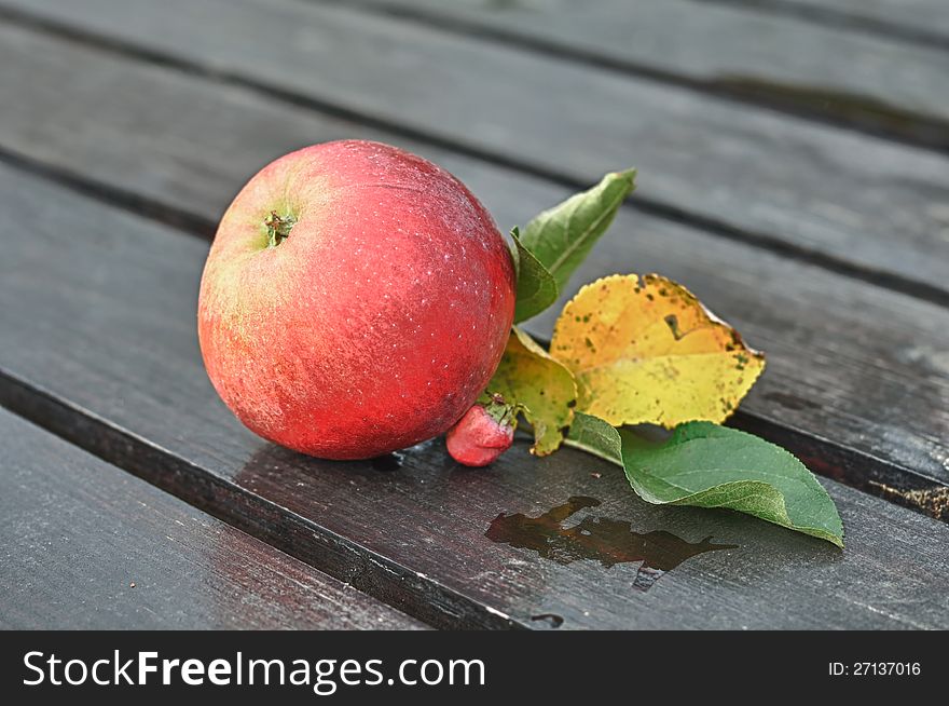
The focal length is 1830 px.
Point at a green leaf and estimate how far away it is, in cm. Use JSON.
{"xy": [715, 473], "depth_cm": 42.0}
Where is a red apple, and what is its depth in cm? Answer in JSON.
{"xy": [354, 300], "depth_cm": 39.1}
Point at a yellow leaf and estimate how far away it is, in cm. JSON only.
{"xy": [651, 354], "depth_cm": 44.0}
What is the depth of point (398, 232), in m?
0.396
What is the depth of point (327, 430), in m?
0.407
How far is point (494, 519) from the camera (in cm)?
41.1
